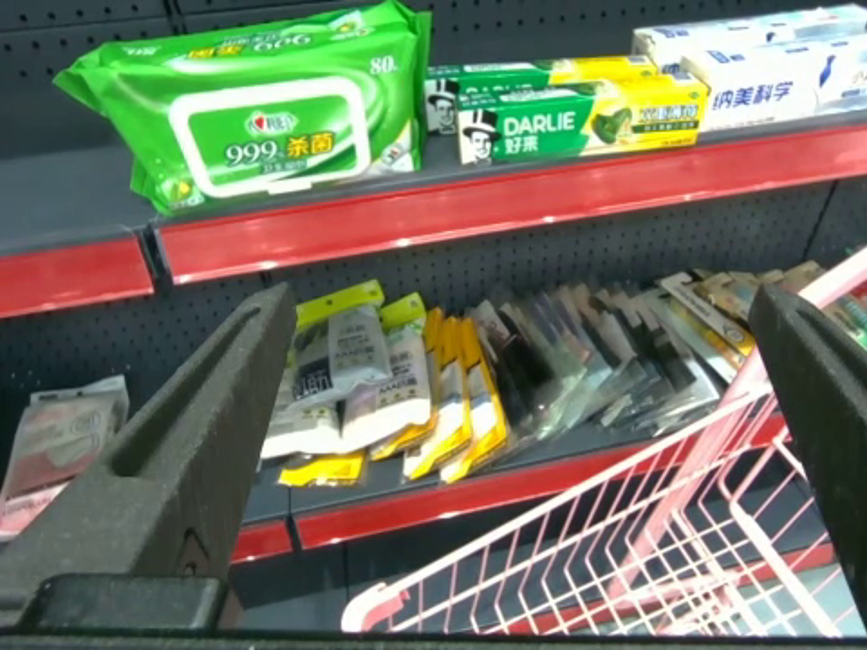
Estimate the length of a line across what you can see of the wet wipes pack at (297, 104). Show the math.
Real size ≈ 18.6 cm
Edge pixels: (120, 131), (422, 85)
Size in the image = √((422 − 120)² + (131 − 85)²) = 305 px
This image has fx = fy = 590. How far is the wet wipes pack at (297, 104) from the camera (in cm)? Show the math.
Distance from the camera = focal length × real size ÷ size in the image = 590 × 18.6 ÷ 305 = 36.0 cm
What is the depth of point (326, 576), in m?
0.97
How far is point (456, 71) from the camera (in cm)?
46.4
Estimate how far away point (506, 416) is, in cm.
73.6
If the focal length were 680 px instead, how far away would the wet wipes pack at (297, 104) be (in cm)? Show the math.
Distance from the camera = focal length × real size ÷ size in the image = 680 × 18.6 ÷ 305 = 41.5 cm
